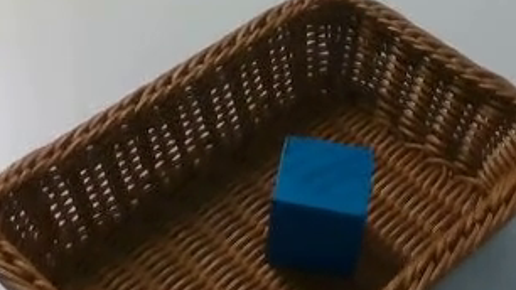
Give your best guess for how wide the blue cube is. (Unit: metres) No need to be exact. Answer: Roughly 0.05 m.
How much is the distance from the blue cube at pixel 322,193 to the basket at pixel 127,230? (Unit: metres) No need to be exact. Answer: It's about 0.12 m.
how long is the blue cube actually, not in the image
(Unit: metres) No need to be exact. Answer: About 0.07 m.
